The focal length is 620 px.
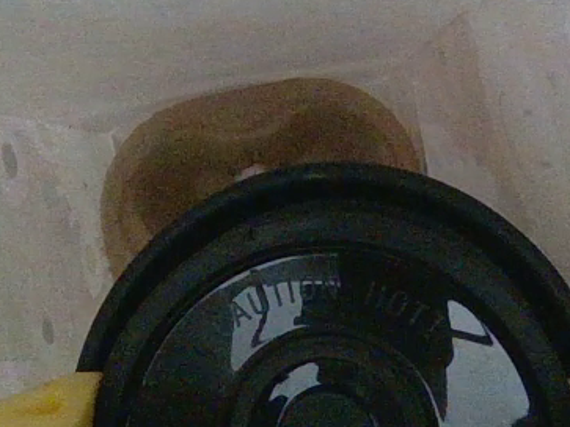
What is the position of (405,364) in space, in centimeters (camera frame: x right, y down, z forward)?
(1.6, 2.0, 8.3)

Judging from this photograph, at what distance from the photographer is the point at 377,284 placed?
0.08m

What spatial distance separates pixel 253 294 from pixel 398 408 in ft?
0.08

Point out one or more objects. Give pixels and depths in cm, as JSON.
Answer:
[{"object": "lidded coffee", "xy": [328, 350], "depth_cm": 8.3}]

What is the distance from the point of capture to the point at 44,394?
0.09 m

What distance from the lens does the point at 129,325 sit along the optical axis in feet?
0.28

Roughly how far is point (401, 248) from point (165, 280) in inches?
1.29

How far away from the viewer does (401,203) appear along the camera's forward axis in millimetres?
92

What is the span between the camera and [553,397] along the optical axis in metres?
0.08

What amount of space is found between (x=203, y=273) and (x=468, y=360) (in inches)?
1.49

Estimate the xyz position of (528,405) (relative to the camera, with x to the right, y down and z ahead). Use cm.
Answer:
(3.2, 2.6, 8.0)

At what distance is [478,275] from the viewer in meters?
0.08

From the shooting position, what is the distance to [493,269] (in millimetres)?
86

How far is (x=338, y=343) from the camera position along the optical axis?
0.273 ft
